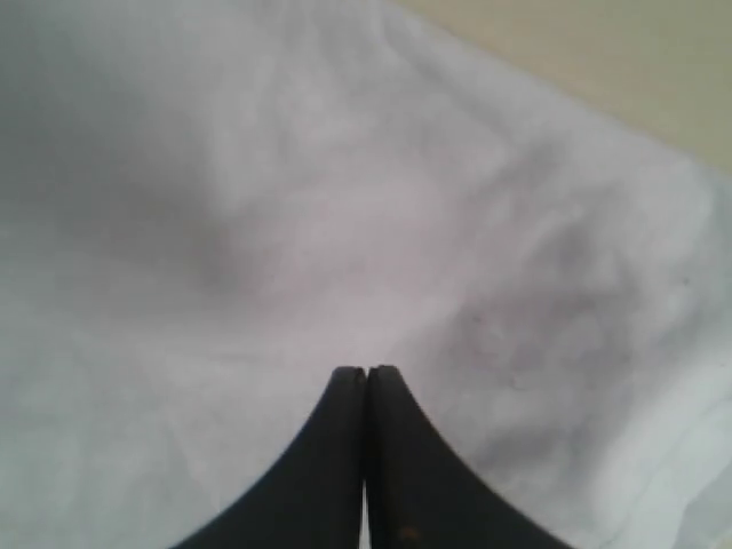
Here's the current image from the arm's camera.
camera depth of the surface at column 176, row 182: 0.166 m.
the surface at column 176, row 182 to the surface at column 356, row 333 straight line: 0.069 m.
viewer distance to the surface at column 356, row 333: 0.160 m.
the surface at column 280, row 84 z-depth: 0.163 m.
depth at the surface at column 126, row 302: 0.169 m.
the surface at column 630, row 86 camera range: 0.151 m.
